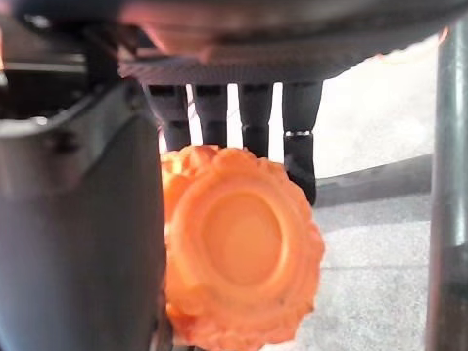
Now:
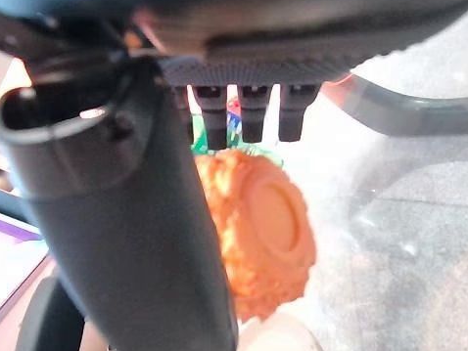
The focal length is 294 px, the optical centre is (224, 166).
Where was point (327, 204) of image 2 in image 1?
hidden
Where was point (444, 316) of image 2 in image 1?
out of view
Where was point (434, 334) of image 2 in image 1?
out of view
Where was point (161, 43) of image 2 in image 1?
on the gripper
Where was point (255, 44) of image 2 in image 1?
on the gripper
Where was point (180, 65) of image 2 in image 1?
on the gripper
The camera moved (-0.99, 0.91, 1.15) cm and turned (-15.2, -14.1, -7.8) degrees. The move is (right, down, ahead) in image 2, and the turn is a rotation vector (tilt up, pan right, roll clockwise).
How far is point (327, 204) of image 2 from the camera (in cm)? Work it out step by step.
Match in image 1: hidden, so can't triangulate
Depth ~ 31.1 cm
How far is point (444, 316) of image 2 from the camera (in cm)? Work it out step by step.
Match in image 1: out of view, so can't triangulate
Depth ~ 16.3 cm
